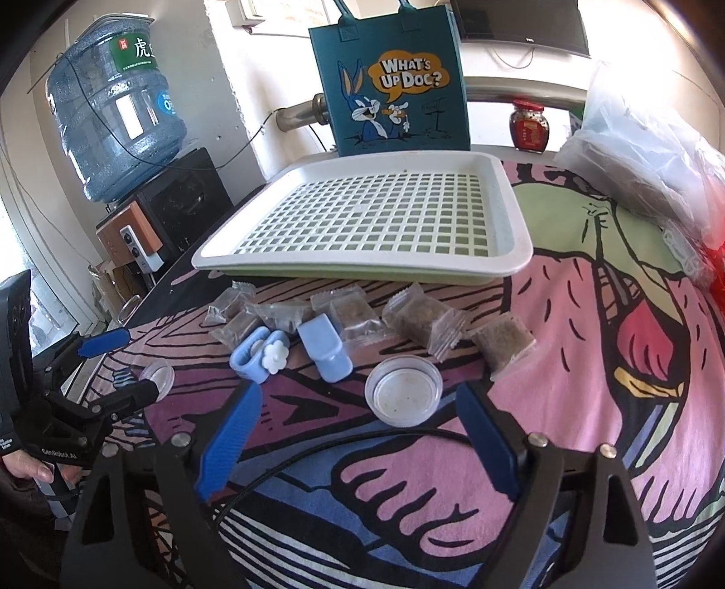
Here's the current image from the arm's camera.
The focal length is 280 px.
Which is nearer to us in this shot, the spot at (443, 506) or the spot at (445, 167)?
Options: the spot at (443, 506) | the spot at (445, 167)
the spot at (443, 506)
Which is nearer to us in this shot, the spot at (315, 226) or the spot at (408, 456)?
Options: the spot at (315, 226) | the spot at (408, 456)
the spot at (408, 456)
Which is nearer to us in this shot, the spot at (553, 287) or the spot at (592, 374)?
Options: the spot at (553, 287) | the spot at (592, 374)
the spot at (592, 374)
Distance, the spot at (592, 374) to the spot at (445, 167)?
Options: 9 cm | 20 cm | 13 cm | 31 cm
31 cm
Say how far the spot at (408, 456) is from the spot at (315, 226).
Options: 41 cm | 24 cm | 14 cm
24 cm
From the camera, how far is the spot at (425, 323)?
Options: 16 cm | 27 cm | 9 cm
16 cm
